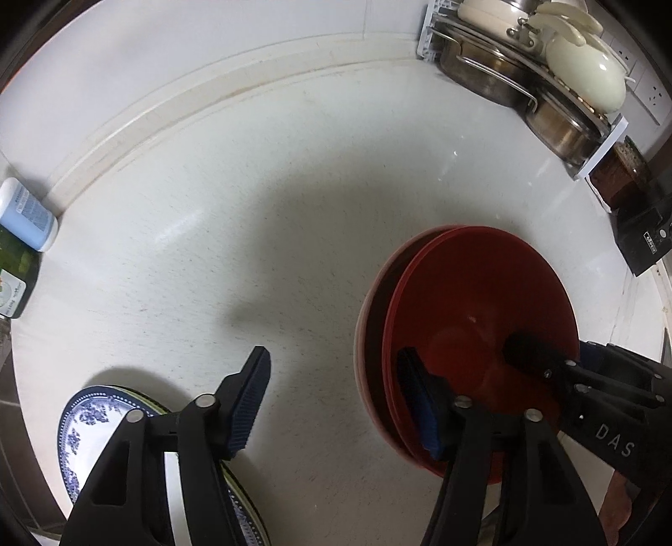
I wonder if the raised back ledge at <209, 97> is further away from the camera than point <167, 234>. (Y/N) Y
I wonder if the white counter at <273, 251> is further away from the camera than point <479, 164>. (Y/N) N
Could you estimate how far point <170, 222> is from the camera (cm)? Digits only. 18.9
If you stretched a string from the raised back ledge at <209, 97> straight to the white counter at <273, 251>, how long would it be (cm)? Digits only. 26.0
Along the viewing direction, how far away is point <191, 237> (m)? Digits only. 0.184
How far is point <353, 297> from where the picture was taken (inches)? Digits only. 6.7
